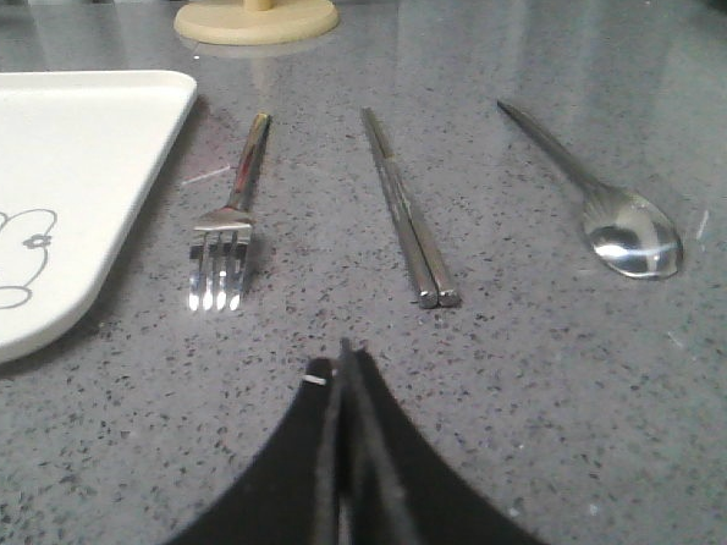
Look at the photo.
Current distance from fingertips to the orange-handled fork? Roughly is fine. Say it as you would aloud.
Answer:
no orange-handled fork visible
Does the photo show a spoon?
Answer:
yes
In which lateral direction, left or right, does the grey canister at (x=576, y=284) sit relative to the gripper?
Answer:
not in frame
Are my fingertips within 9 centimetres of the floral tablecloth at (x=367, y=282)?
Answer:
floral tablecloth not found
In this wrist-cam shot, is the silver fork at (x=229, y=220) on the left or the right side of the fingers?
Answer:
left
